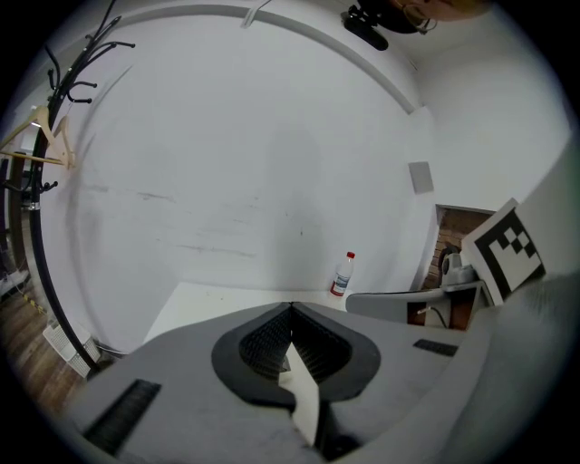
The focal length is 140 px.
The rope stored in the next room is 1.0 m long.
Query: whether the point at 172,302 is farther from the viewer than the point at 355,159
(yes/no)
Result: no
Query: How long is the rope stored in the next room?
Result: The rope is 1.0 m long.
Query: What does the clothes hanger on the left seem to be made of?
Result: Wood
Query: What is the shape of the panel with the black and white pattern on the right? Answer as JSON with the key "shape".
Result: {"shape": "square"}
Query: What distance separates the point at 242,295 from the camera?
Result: 46.1 centimetres
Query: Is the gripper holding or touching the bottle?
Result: No, not touching it
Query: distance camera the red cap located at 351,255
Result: 54.1 centimetres
